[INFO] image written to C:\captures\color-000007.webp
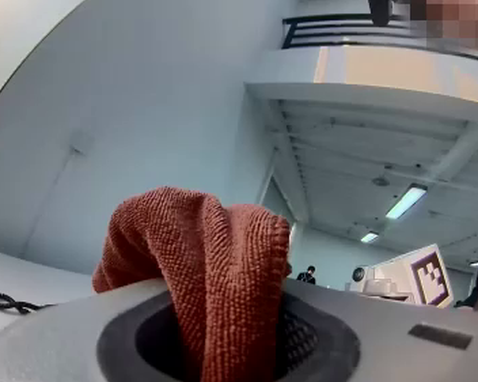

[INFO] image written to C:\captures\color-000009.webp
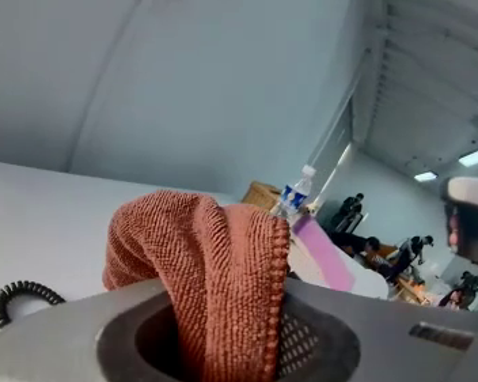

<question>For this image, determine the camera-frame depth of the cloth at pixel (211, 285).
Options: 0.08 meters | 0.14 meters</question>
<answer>0.08 meters</answer>
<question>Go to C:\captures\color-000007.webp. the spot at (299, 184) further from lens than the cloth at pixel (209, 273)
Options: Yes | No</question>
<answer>Yes</answer>
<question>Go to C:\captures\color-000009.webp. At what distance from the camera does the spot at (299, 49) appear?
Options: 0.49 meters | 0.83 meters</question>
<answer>0.83 meters</answer>
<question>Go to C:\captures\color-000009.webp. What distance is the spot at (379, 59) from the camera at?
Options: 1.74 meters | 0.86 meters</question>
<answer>1.74 meters</answer>
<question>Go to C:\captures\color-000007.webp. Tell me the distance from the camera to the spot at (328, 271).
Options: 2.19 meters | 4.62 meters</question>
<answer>4.62 meters</answer>
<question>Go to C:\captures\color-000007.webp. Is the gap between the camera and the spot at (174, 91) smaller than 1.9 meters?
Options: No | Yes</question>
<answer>Yes</answer>
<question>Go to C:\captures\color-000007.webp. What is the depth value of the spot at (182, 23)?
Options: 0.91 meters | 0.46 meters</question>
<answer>0.91 meters</answer>
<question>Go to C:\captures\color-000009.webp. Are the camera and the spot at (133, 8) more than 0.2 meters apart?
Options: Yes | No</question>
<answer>Yes</answer>
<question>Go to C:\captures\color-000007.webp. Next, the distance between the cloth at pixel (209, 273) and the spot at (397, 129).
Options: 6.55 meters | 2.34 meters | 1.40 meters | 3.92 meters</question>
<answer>2.34 meters</answer>
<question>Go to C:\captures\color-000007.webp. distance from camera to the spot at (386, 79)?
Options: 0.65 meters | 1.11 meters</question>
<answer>1.11 meters</answer>
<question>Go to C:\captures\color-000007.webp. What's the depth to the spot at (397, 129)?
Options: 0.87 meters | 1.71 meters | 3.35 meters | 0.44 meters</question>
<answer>1.71 meters</answer>
